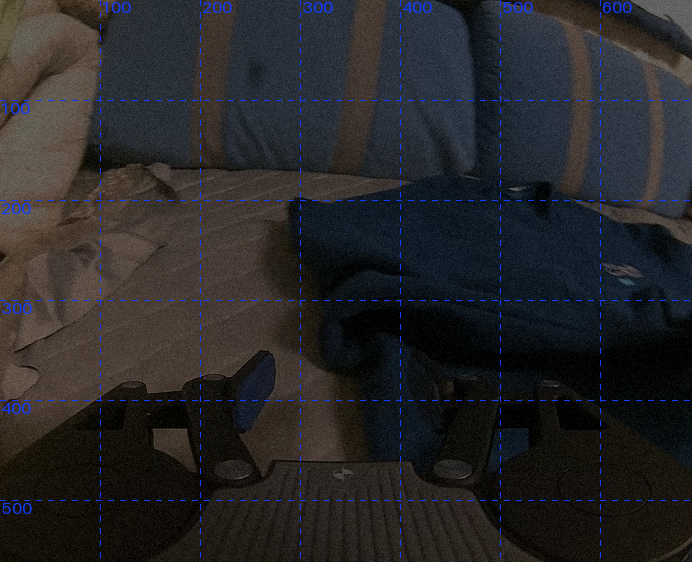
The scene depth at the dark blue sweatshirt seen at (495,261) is 315 millimetres.
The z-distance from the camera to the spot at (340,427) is 191 millimetres.
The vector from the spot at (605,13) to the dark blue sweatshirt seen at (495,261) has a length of 635 millimetres.
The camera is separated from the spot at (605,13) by 437 millimetres.
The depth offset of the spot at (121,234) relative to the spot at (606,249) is -83 millimetres.
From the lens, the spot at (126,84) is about 359 millimetres away.
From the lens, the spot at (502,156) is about 486 millimetres away.
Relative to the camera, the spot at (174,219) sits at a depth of 354 millimetres.
